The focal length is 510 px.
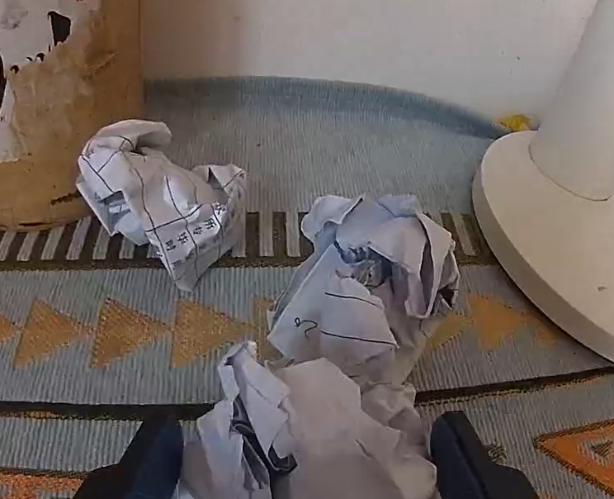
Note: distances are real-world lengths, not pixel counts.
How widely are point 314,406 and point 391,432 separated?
1.8cm

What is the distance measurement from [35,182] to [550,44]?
0.264m

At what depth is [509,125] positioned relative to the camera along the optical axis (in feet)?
0.907

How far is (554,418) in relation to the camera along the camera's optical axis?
150 mm

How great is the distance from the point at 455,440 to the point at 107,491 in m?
0.068

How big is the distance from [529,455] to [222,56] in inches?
8.63

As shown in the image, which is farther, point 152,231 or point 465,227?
point 465,227

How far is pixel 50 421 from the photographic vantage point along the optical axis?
128mm

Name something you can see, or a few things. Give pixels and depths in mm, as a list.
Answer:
- crumpled paper ball (316, 482): 92 mm
- cork pen pot (28, 68): 137 mm

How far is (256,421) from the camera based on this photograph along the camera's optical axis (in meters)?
0.096

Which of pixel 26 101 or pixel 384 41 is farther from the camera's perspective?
pixel 384 41

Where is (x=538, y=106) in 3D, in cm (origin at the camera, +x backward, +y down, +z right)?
(-27.5, -8.8, 13.8)

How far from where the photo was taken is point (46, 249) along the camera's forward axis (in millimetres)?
174

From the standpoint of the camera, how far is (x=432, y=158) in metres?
0.246

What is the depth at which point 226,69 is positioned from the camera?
244 millimetres

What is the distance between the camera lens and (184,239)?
0.494ft

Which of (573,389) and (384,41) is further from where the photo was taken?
(384,41)

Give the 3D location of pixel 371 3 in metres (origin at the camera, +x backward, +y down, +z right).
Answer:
(-0.228, -0.121, 0.032)
